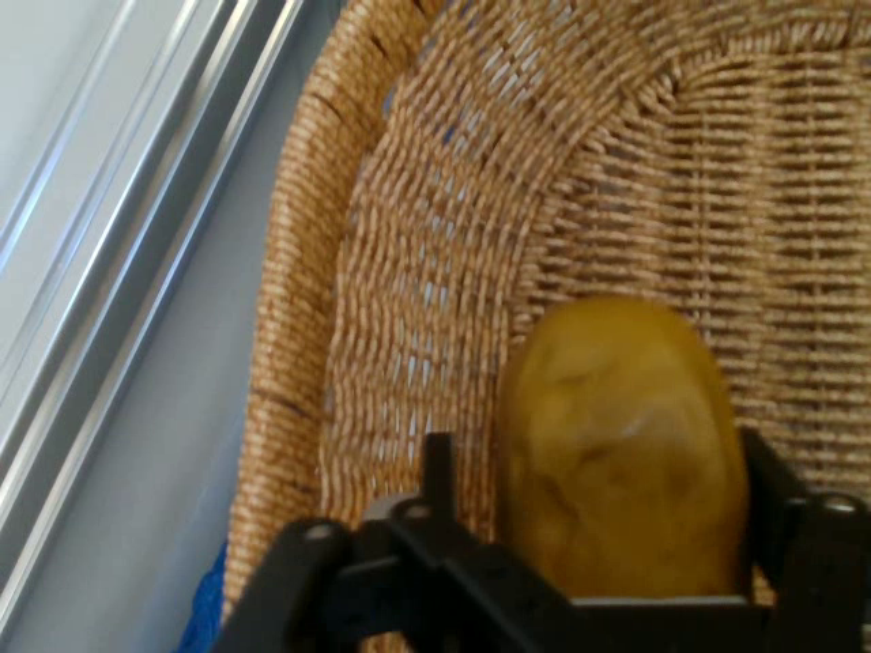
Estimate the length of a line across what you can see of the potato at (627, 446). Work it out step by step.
Physical span ≈ 5.0 cm
Endpoints: (500, 446), (741, 446)
Span in pixels = 741 - 500 = 241 px
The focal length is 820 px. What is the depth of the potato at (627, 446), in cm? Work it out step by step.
Distance from the camera = focal length * physical span / span in pixels = 820 * 5.0 / 241 = 17.0 cm
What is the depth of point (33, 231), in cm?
34.7
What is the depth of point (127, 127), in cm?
34.7
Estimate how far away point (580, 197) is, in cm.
23.9
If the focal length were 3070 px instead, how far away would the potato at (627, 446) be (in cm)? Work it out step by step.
Distance from the camera = focal length * physical span / span in pixels = 3070 * 5.0 / 241 = 63.7 cm
